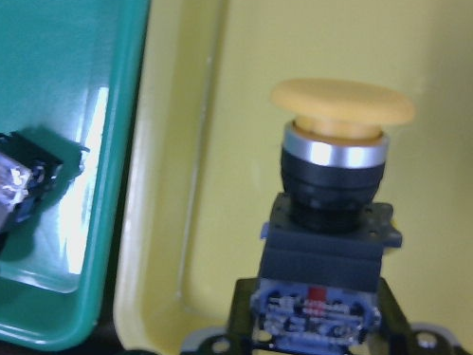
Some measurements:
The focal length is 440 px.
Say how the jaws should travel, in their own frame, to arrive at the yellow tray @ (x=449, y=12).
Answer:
Right: 71 mm, up: 115 mm, forward: 66 mm.
